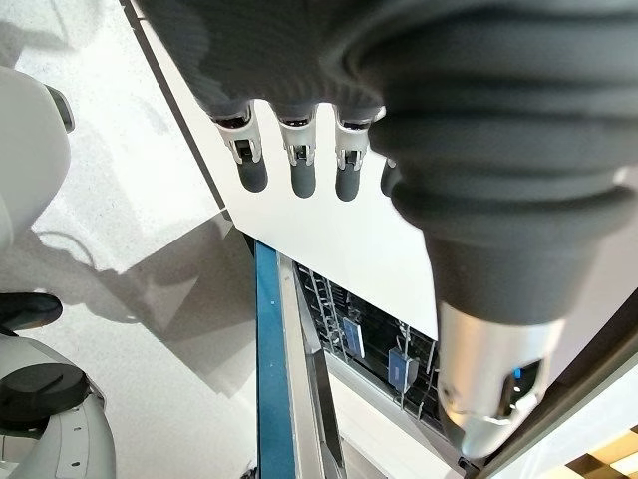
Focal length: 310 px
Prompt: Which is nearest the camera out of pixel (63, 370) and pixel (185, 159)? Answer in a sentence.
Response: Of pixel (185, 159) and pixel (63, 370), the one nearer the lens is pixel (63, 370).

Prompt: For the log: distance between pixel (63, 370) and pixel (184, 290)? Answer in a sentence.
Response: Taking depth into account, pixel (63, 370) and pixel (184, 290) are 439 millimetres apart.

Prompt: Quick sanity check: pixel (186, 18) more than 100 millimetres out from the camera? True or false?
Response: False.

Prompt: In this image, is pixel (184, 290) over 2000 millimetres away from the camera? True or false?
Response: False.

